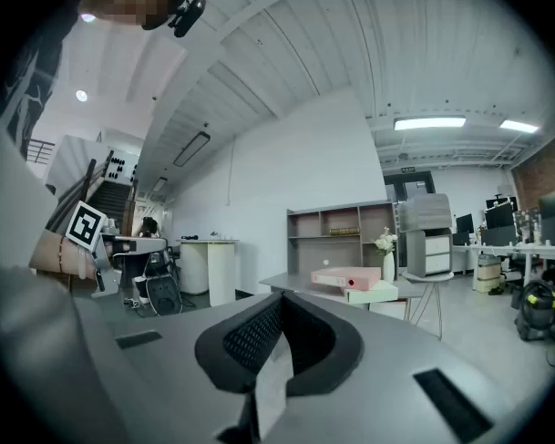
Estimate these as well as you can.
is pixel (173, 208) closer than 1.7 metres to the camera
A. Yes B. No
B
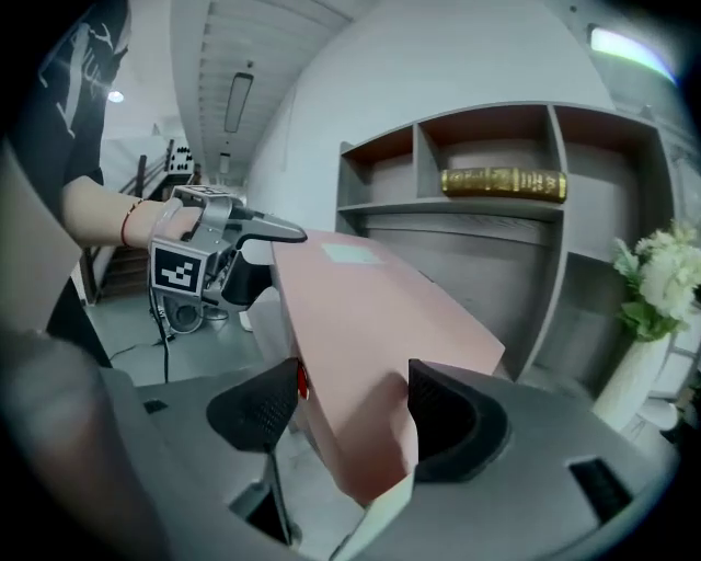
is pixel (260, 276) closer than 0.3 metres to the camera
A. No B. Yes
B
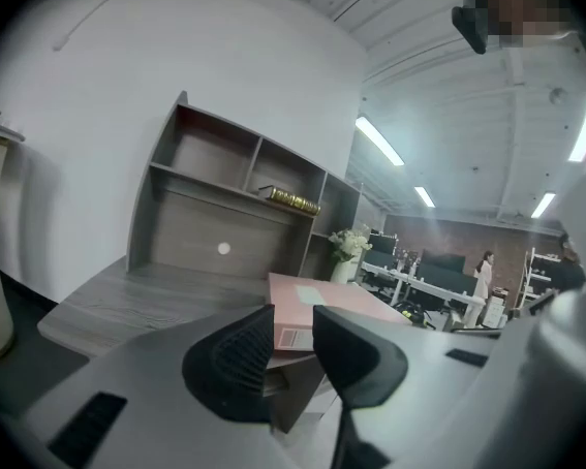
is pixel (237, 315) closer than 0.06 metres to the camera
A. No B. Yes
A
